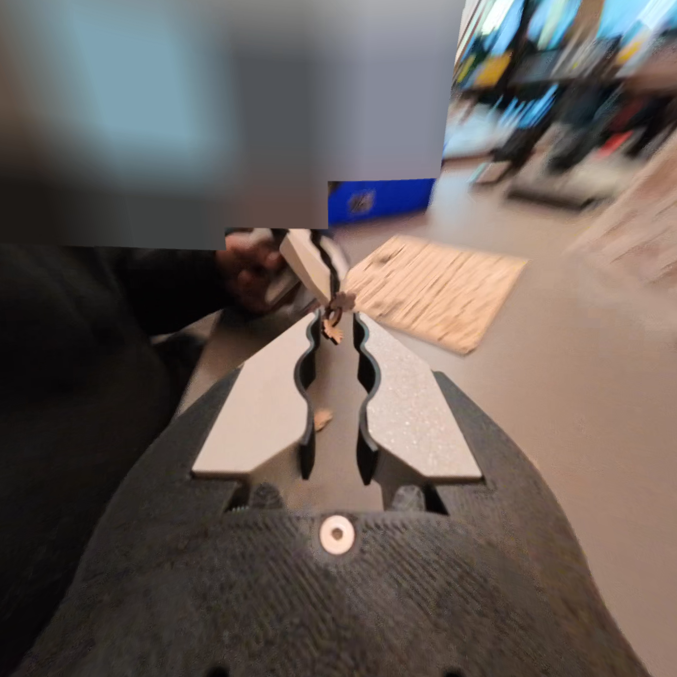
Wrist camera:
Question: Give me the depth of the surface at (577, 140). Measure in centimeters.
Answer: 55.8 centimeters

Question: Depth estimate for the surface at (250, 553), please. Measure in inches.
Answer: 1.9 inches

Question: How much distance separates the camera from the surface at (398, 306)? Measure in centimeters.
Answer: 32.4 centimeters

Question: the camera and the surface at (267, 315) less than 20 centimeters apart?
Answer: no

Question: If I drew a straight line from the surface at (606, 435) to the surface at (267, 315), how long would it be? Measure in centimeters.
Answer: 32.4 centimeters

